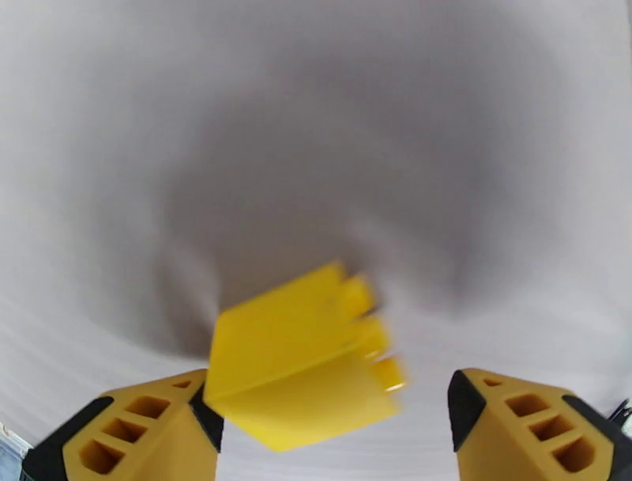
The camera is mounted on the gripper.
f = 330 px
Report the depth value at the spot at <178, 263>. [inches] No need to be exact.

roughly 3 in

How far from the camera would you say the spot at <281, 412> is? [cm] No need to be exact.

roughly 7 cm

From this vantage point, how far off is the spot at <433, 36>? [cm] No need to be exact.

roughly 6 cm

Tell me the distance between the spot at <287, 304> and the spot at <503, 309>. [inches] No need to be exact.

roughly 3 in

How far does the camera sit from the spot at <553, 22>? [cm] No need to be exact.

roughly 6 cm

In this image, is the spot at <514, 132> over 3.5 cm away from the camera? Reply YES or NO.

YES

